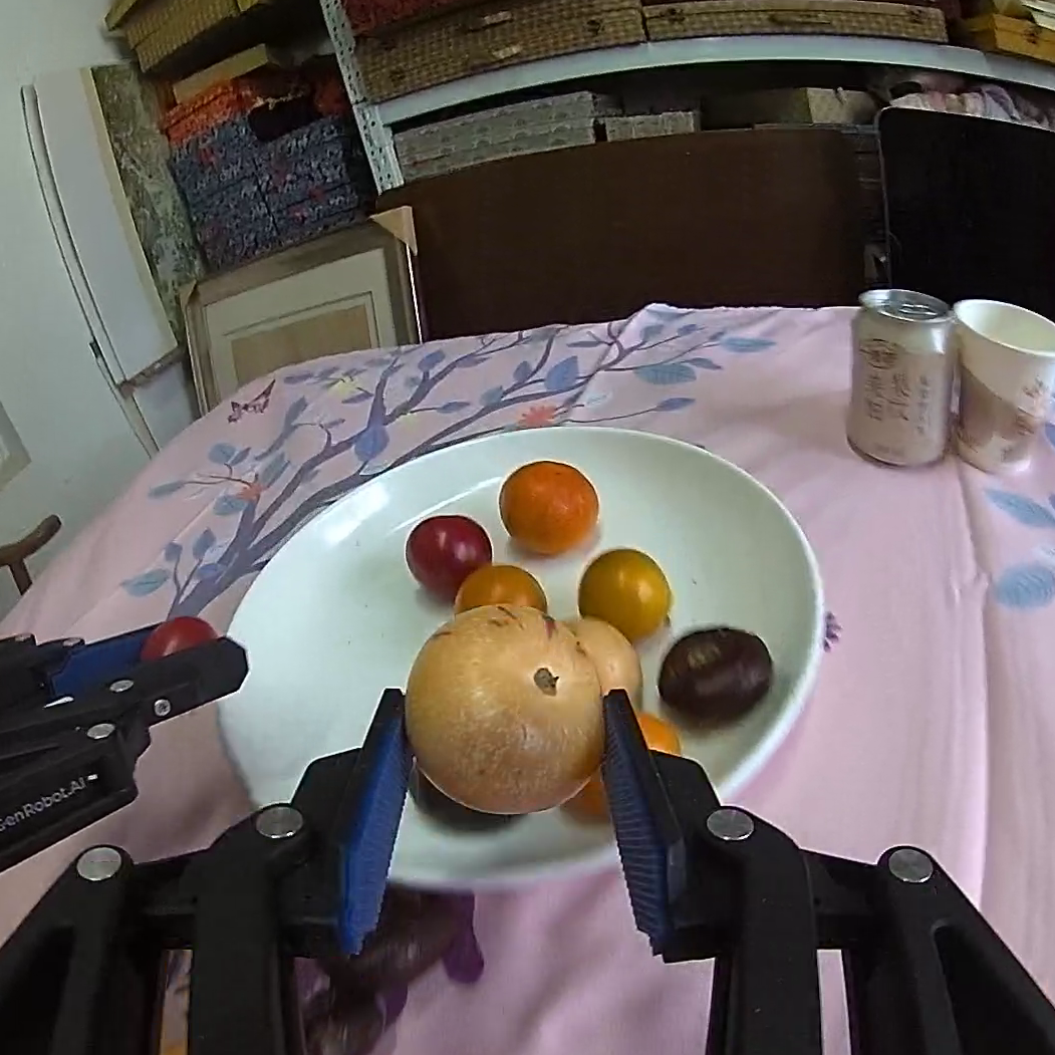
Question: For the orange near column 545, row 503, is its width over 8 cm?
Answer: no

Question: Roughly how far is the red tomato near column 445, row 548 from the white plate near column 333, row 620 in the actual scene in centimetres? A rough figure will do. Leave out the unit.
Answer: 7

